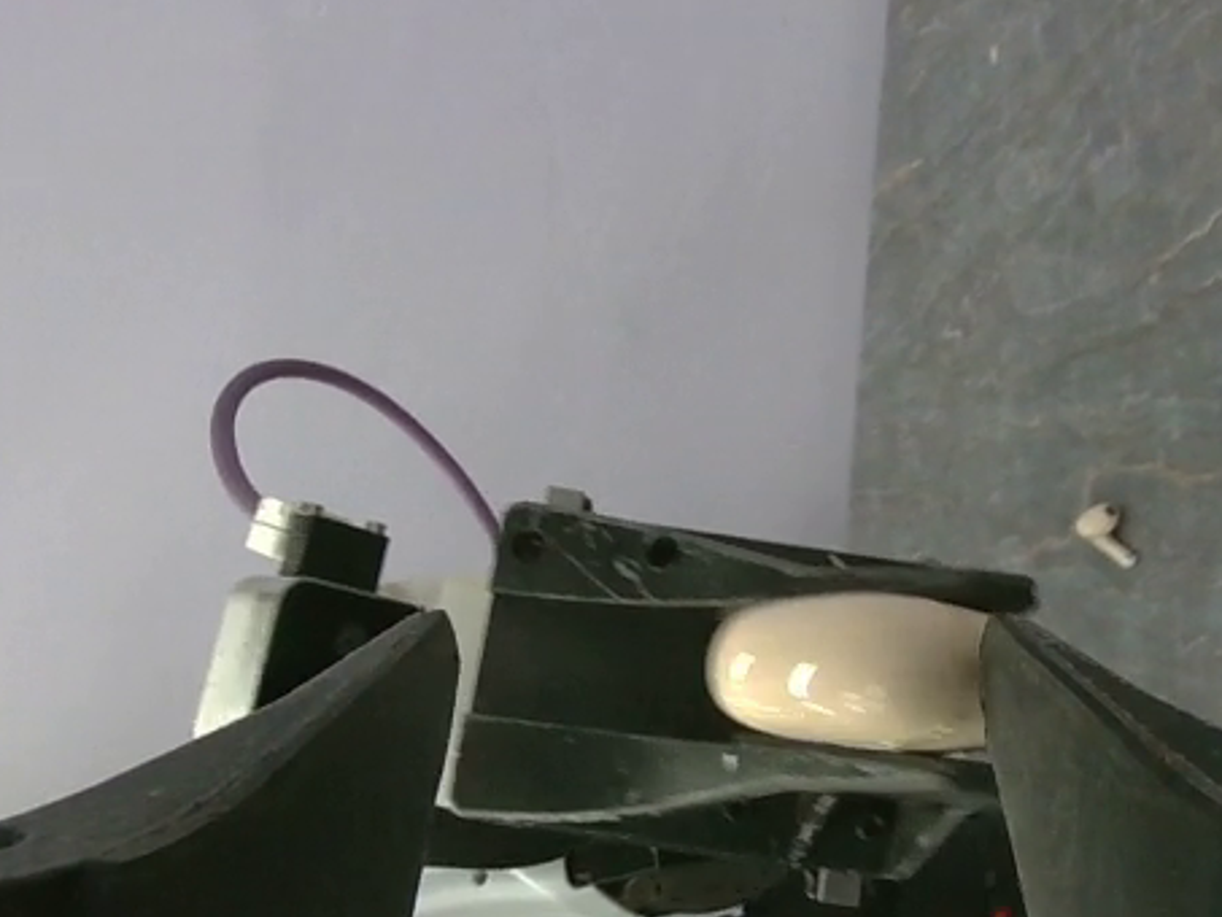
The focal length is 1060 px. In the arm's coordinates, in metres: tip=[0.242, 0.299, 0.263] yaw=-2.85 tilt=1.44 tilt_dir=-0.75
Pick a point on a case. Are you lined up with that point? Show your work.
Case: pixel (842, 672)
Going straight down, the gripper lands: right of the image
Offset right in the image ≈ -0.008 m
Offset up in the image ≈ -0.005 m
Image right, in the arm's axes = (cos(yaw), sin(yaw)) = (cos(-2.85), sin(-2.85)) = (-0.958, -0.287)
Image up, in the arm's axes = (-sin(yaw), cos(yaw)) = (0.287, -0.958)
Move = offset right × image right + offset up × image up = -0.008 × (-0.958, -0.287) + (-0.005) × (0.287, -0.958) = (0.006, 0.007) m
Target = tip + move = (0.242, 0.299) + (0.006, 0.007) = (0.248, 0.306) m
Distance to move = √(0.006² + 0.007²) = 0.009 m
Lined up (within 0.02 m)? 0.009 < 0.02, so yes
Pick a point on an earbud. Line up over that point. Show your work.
Earbud: pixel (1107, 535)
Going straight down, the gripper lands: right of the image
Offset right in the image ≈ -0.249 m
Offset up in the image ≈ 0.051 m
Image right, in the arm's axes = (cos(yaw), sin(yaw)) = (cos(-2.85), sin(-2.85)) = (-0.958, -0.287)
Image up, in the arm's axes = (-sin(yaw), cos(yaw)) = (0.287, -0.958)
Move = offset right × image right + offset up × image up = -0.249 × (-0.958, -0.287) + 0.051 × (0.287, -0.958) = (0.253, 0.023) m
Target = tip + move = (0.242, 0.299) + (0.253, 0.023) = (0.495, 0.322) m
Distance to move = √(0.253² + 0.023²) = 0.254 m
Lined up already (within 0.02 m)? 0.254 ≥ 0.02, so no
